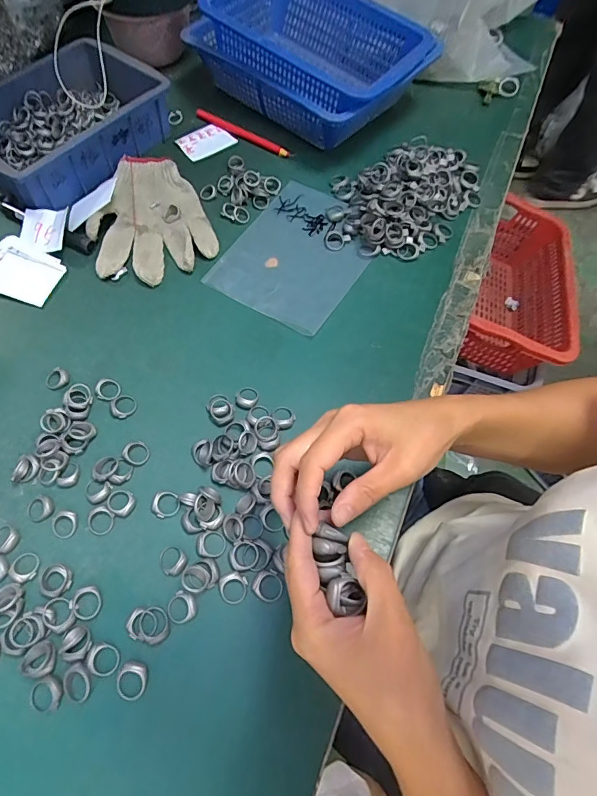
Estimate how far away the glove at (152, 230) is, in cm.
53.4
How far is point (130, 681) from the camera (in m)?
0.316
